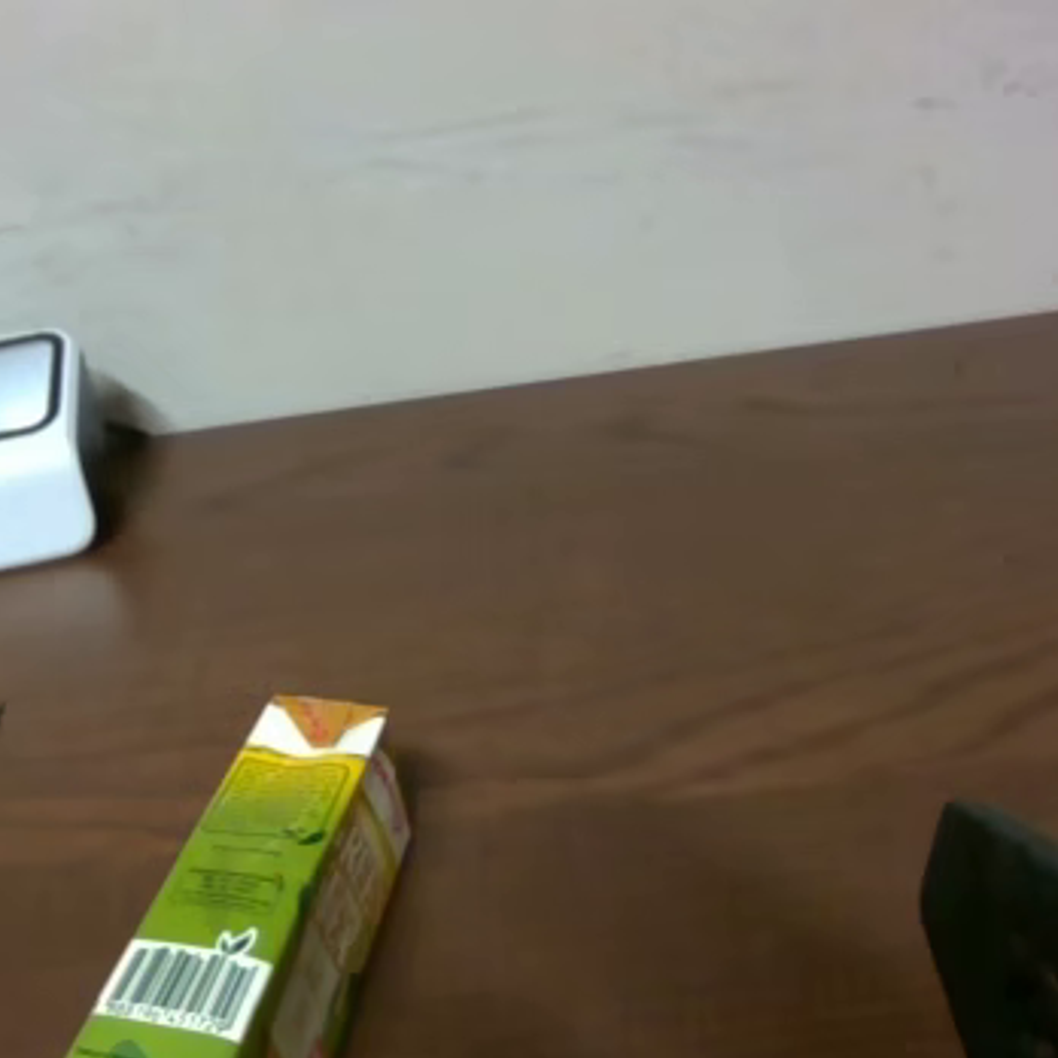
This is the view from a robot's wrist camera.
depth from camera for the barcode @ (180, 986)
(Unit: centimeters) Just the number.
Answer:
21.8
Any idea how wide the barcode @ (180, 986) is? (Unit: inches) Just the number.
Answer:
0.7
